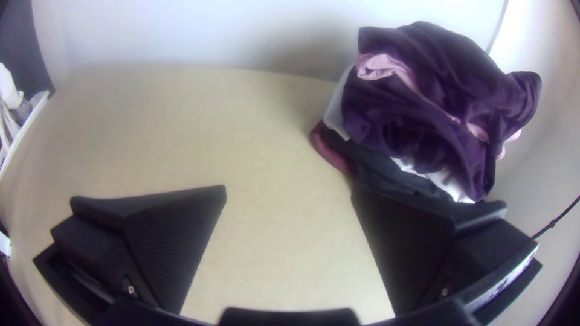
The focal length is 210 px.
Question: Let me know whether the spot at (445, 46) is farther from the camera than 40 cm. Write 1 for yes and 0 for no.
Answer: 0

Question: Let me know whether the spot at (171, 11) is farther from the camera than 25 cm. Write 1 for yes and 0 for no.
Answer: 1

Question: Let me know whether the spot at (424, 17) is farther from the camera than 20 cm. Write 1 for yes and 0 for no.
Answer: 1

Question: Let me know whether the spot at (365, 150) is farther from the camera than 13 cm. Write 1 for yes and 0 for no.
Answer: 1

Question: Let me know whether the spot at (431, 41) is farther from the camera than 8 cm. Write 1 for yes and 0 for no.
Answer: 1

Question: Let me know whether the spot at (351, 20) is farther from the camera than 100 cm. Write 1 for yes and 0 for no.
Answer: 0

